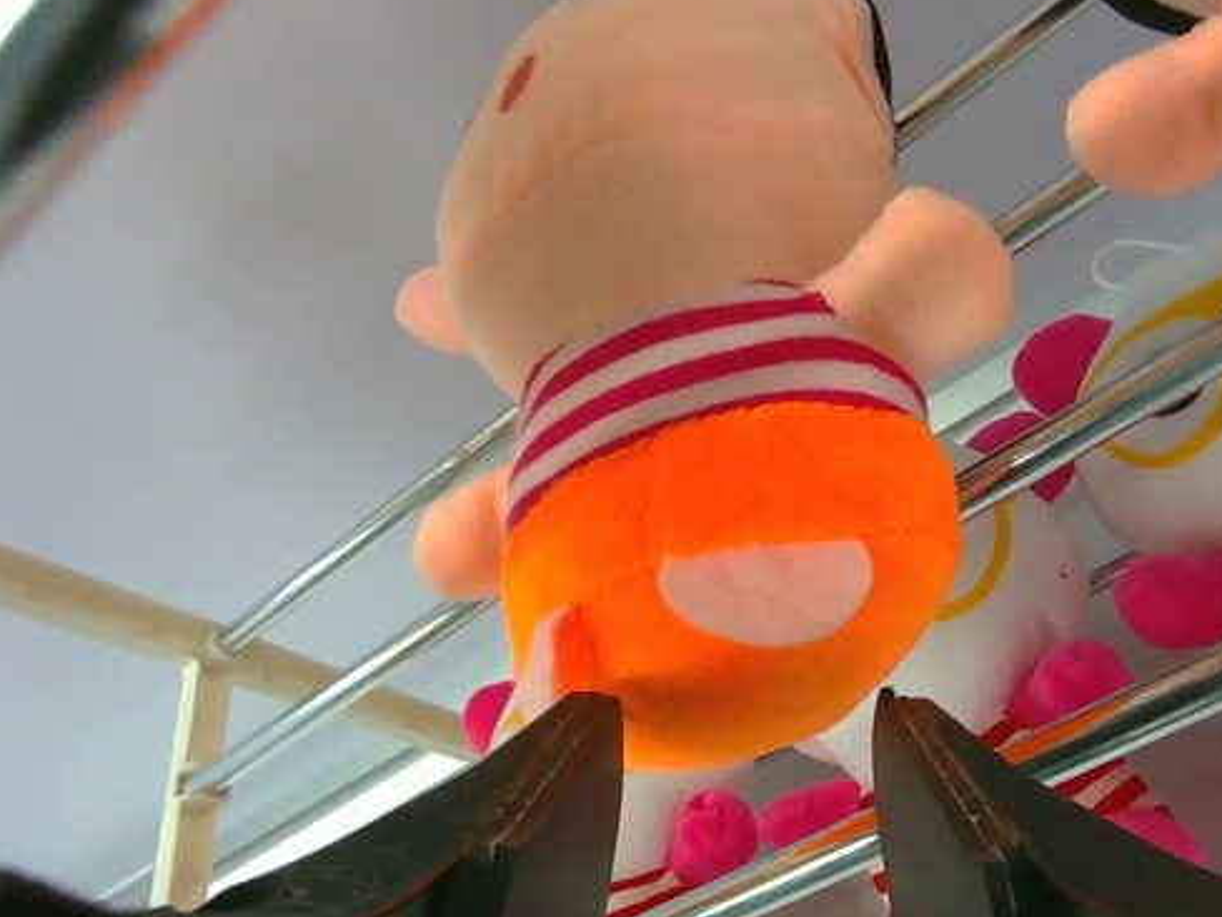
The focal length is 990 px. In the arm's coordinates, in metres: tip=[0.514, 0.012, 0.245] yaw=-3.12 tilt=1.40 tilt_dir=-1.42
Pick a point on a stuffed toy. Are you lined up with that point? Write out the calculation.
Stuffed toy: pixel (684, 266)
Where the gripper would land, going straight down: (756, 715)
Gap right in the image ≈ 0.002 m
Gap up in the image ≈ 0.075 m
Image right, in the arm's axes = (cos(yaw), sin(yaw)) = (cos(-3.12), sin(-3.12)) = (-1.000, -0.022)
Image up, in the arm's axes = (-sin(yaw), cos(yaw)) = (0.022, -1.000)
Move = gap right * image right + gap up * image up = 0.002 * (-1.000, -0.022) + 0.075 * (0.022, -1.000) = (0.000, -0.075) m
Goal = tip + move = (0.514, 0.012) + (0.000, -0.075) = (0.514, -0.063) m
Length of the move = sqrt(0.000^2 + (-0.075)^2) = 0.075 m
Lined up (within 0.02 m)? 0.075 >= 0.02, so no
